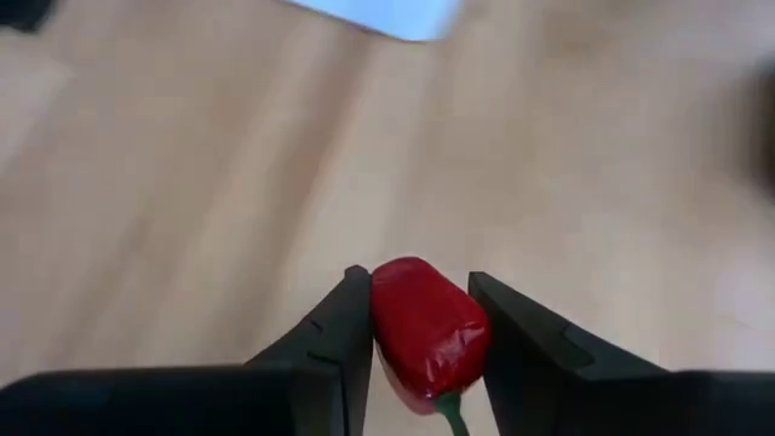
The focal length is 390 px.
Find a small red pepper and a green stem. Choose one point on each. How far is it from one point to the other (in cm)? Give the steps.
Small red pepper: pixel (431, 322), depth: about 8.3 cm
Green stem: pixel (448, 401), depth: about 7.9 cm
Difference across the image: about 1.5 cm
Depth difference = 8.3 - 7.9 = 0.4 cm
Distance = sqrt(difference across the image^2 + depth difference^2) = sqrt(1.5^2 + 0.4^2) = 1.6 cm
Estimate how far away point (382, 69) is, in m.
0.226
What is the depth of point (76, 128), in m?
0.187
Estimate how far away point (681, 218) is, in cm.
22.7
